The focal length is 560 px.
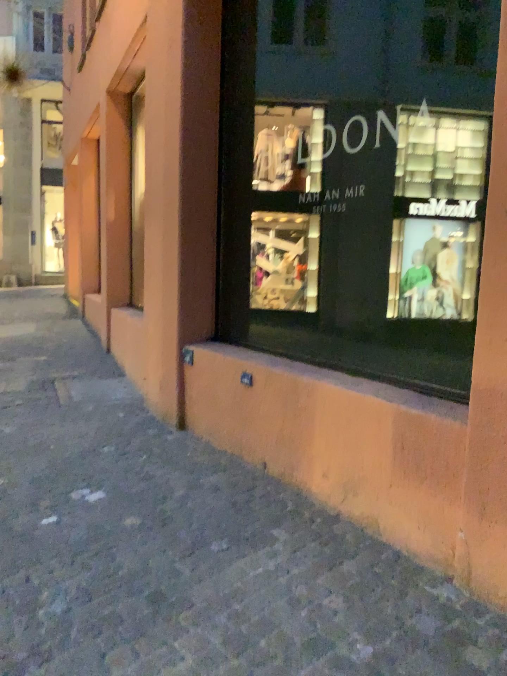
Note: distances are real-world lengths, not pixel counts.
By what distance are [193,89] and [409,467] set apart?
115 inches

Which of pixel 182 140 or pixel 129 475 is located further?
pixel 182 140

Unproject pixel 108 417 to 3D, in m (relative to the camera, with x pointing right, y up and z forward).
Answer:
(-1.13, -0.68, 4.40)

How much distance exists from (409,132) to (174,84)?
1919 millimetres

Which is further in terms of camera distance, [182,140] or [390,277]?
[182,140]

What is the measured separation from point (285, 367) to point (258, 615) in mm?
1424

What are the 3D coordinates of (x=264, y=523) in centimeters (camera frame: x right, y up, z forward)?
(6, -94, 273)

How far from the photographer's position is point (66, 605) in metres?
2.13

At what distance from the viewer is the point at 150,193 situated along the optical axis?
4414 millimetres

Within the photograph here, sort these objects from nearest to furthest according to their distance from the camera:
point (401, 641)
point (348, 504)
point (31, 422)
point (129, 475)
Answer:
point (401, 641) < point (348, 504) < point (129, 475) < point (31, 422)

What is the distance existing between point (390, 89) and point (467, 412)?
64.9 inches

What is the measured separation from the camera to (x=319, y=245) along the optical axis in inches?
130

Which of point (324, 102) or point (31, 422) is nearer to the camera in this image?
point (324, 102)

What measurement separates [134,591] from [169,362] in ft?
7.23

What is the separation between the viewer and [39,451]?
3.81 metres

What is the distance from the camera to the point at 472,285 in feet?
8.05

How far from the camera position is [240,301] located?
13.2 feet

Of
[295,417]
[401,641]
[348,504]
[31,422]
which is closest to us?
[401,641]

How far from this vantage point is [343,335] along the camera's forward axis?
3.17 meters

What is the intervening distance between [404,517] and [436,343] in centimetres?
81

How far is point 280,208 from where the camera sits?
11.8ft

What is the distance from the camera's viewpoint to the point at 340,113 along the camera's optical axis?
122 inches

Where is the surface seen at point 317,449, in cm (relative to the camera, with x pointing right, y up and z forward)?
(34, -62, 295)
